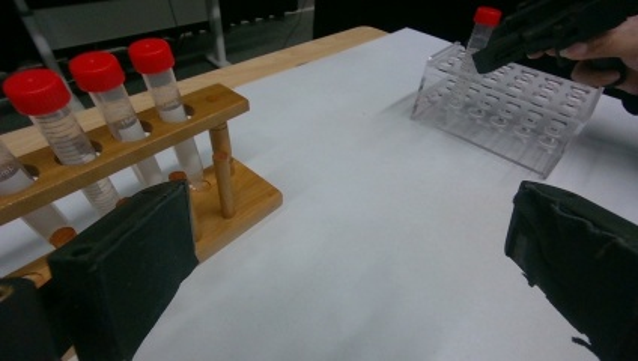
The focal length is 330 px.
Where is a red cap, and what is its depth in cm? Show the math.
Position in the image: (94, 66)
Edge pixels: (76, 80), (117, 62)
Size in pixels = sqrt((117 - 76)^2 + (80 - 62)^2) = 45 px
Physical size: about 2.0 cm
Depth = focal length * physical size / size in pixels = 330 * 2.0 / 45 = 14.7 cm
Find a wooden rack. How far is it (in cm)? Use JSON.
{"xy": [215, 104], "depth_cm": 22.3}
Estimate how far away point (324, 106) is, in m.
0.398
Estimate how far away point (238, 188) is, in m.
0.265
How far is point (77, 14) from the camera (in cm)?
130.6
